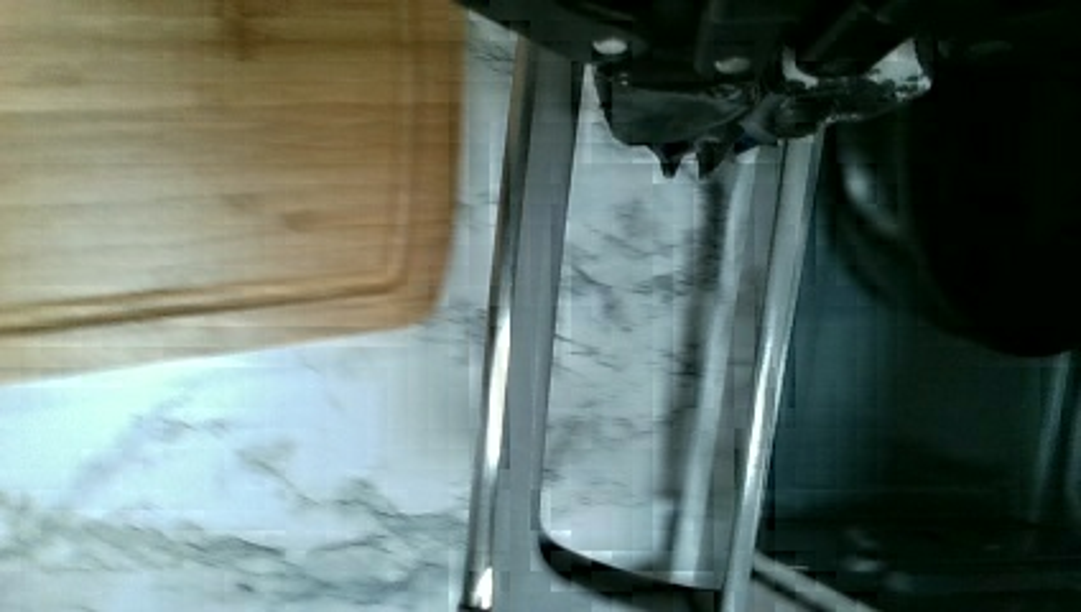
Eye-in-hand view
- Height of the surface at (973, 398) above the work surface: 3.4 cm
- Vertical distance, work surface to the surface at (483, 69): 0.0 cm
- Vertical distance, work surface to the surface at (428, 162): 1.9 cm
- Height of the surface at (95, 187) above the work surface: 2.1 cm
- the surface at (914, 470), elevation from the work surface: 3.2 cm
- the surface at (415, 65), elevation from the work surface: 2.0 cm
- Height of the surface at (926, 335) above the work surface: 3.4 cm
